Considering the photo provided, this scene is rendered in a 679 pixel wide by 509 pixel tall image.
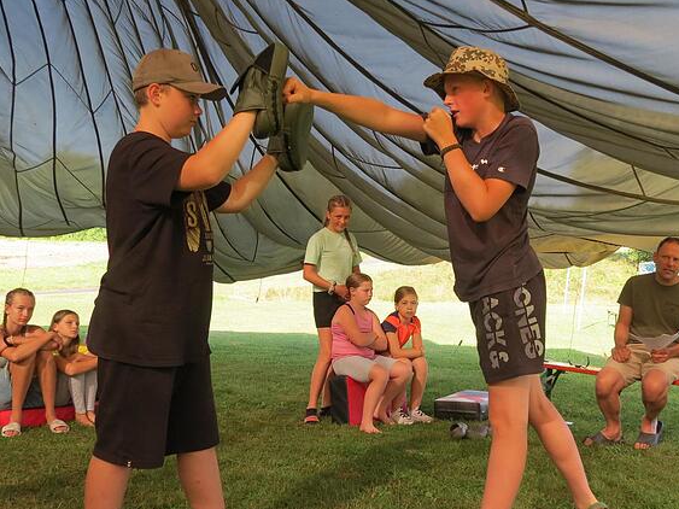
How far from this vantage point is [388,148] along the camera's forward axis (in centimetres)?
516

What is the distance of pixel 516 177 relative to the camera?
230 cm

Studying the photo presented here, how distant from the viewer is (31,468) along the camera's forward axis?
397 cm

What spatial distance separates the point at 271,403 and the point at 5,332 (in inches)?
83.0

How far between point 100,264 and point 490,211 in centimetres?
2719

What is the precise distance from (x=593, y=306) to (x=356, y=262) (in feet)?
68.9

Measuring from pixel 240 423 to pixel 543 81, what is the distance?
10.3 feet

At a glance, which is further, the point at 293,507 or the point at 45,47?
the point at 45,47

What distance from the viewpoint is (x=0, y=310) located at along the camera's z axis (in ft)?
64.1

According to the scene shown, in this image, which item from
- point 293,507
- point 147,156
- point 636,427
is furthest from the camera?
point 636,427

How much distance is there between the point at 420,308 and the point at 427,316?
2253mm

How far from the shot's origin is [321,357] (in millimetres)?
5686

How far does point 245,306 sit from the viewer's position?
79.6 ft

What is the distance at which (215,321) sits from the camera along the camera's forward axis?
19.0m

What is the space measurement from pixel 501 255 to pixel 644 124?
1446mm

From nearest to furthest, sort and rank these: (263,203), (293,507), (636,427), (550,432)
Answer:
(550,432) → (293,507) → (636,427) → (263,203)

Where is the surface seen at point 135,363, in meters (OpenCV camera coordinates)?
(-0.56, 0.30, 2.16)

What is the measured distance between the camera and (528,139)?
238 cm

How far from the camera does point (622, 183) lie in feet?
15.7

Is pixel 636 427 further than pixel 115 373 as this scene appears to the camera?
Yes

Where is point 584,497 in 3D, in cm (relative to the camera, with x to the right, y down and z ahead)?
(83, 83, 260)

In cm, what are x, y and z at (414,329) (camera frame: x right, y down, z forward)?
(58, 58, 599)

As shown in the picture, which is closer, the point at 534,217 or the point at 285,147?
the point at 285,147
